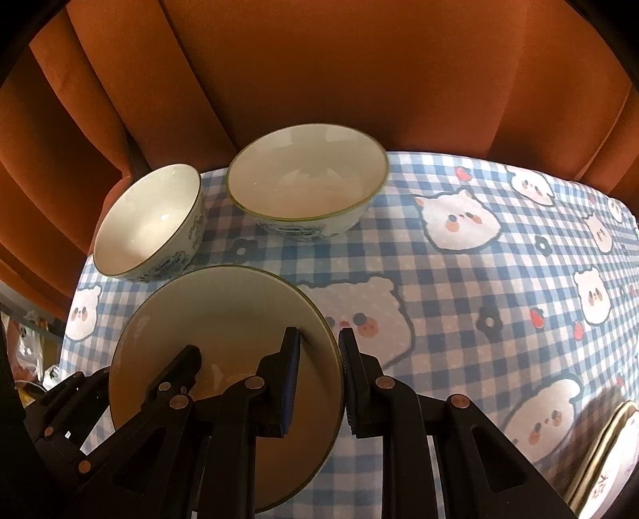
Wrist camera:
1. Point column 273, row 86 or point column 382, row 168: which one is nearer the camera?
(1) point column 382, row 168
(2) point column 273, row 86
1
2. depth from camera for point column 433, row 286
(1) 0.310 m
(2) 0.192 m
2
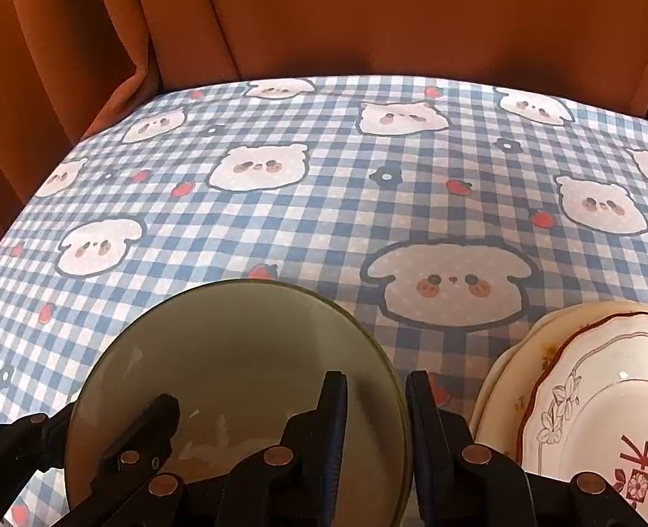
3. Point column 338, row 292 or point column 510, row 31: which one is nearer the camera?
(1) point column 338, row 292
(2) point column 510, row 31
1
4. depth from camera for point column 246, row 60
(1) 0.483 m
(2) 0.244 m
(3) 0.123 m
1
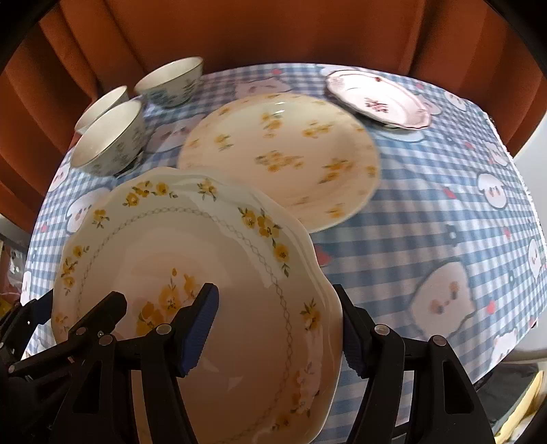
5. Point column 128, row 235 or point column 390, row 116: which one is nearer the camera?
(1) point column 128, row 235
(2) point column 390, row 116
1
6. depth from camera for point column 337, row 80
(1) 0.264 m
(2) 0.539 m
1
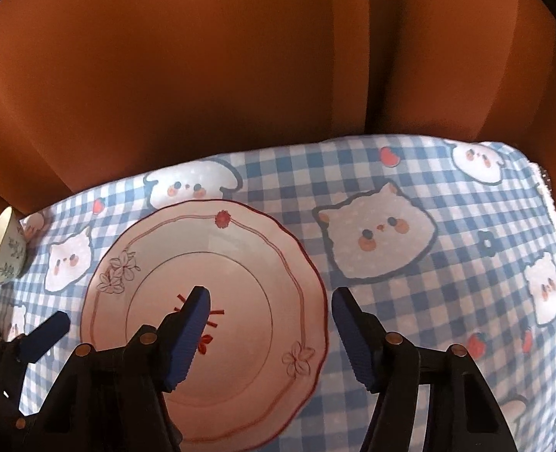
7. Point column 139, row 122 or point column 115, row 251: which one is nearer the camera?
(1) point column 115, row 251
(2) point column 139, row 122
1
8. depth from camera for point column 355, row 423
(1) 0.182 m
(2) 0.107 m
2
